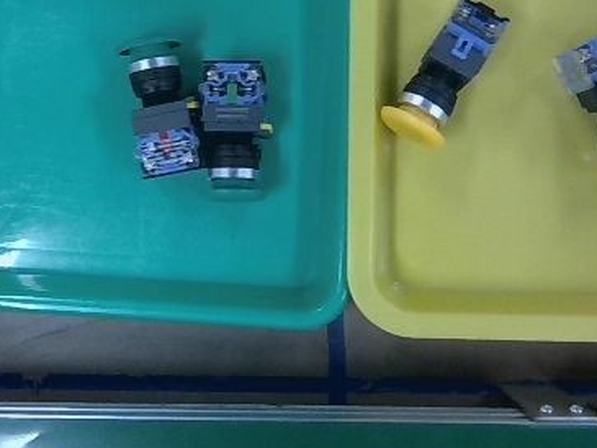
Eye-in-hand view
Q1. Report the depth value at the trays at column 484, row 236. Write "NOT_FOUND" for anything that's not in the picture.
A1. 44.3 centimetres.

